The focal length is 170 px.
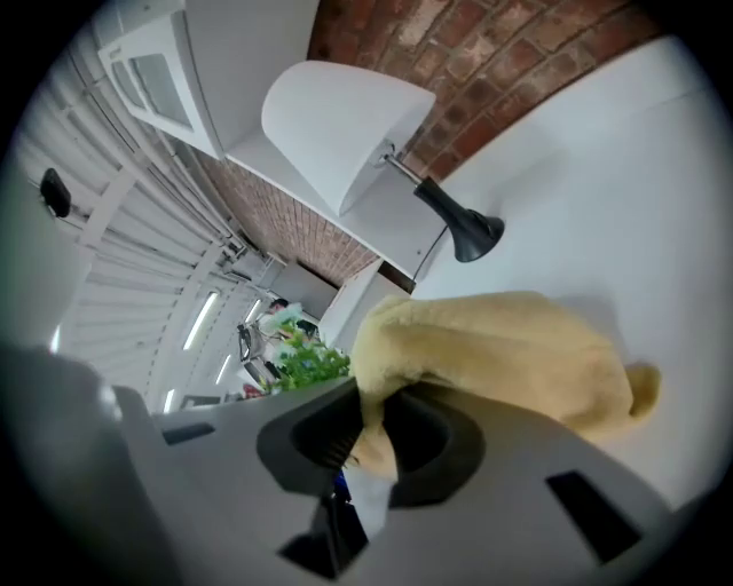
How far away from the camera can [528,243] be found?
16.7cm

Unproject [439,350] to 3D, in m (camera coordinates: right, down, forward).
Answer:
(0.033, 0.029, 0.081)

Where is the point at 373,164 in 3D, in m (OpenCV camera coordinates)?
(0.003, -0.184, 0.215)

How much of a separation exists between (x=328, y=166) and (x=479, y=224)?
0.225 metres

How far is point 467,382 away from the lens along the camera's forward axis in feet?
0.244

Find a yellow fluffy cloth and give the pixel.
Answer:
(504,355)

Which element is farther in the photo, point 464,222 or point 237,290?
point 237,290

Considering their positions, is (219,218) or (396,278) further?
(219,218)

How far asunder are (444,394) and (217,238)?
2820 mm

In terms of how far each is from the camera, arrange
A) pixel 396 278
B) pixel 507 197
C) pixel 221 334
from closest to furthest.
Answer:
pixel 507 197
pixel 396 278
pixel 221 334

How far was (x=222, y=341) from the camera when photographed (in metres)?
3.693

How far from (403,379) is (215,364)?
233.18 inches

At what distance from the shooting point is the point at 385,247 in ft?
1.106

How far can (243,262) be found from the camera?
9.632 ft

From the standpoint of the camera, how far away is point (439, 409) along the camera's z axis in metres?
0.061

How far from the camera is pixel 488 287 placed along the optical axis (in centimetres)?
19.9

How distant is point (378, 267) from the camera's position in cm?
95.0

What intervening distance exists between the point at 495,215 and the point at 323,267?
1.882 m
